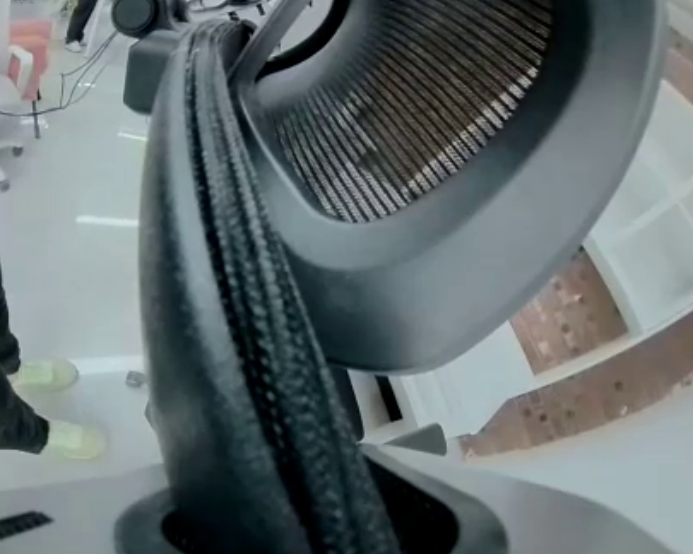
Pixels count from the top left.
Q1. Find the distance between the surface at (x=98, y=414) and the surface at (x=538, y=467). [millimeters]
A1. 1698 mm

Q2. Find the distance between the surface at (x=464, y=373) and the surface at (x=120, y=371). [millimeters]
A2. 1276 mm

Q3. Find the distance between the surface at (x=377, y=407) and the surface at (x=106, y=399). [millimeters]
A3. 1357 mm

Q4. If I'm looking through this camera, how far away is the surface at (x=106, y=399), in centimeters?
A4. 66.6 cm

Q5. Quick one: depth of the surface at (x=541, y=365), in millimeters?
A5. 964 mm

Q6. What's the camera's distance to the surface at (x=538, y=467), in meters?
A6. 0.700 m

